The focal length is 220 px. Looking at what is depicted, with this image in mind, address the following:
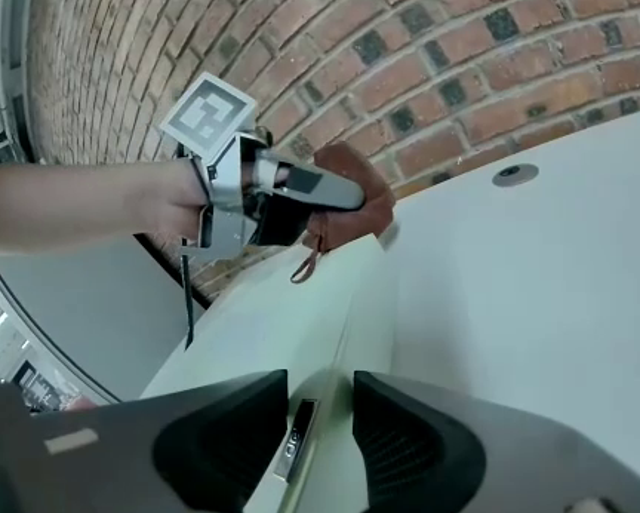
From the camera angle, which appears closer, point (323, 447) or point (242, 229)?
point (323, 447)

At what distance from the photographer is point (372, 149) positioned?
350 millimetres

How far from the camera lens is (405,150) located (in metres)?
0.331

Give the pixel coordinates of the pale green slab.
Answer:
(331,310)

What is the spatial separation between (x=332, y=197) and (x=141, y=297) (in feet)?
2.932

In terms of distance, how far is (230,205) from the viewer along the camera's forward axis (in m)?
0.183

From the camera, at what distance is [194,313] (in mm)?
863

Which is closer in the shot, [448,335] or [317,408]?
[317,408]

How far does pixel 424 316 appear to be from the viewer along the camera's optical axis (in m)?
0.167

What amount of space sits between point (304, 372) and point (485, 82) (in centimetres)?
40.4

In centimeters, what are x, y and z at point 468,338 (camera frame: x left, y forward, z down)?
(-10.0, 12.7, 5.5)

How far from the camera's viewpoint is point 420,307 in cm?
17.7

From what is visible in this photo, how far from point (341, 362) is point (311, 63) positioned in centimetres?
40.6

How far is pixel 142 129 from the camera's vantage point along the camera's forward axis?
492 mm

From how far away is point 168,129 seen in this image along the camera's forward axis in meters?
0.155

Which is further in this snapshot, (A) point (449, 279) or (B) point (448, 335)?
(A) point (449, 279)

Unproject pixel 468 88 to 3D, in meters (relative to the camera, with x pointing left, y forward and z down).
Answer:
(-0.207, 0.238, -0.240)

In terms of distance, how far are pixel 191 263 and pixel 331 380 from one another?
2.950ft
